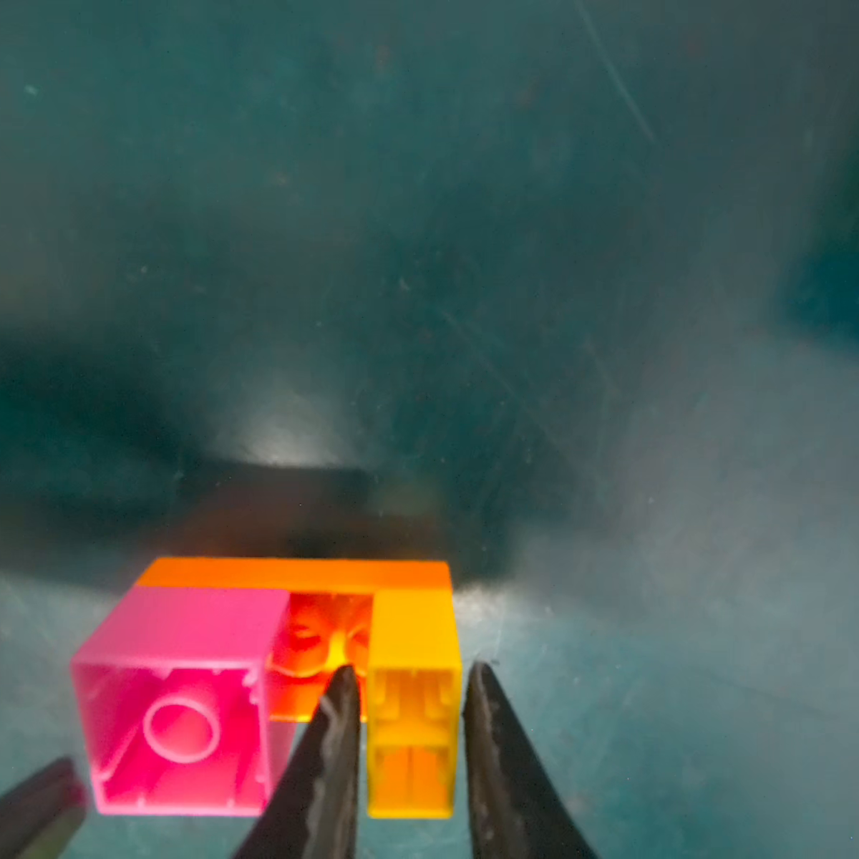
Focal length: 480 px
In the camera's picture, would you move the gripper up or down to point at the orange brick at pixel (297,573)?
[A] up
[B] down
A
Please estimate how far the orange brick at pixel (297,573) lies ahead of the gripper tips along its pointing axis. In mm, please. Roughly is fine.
13 millimeters
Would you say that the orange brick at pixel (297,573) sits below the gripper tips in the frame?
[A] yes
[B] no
B
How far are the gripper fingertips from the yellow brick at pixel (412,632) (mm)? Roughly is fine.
17 millimeters
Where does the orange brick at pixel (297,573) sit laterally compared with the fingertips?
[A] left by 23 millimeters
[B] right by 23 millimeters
A
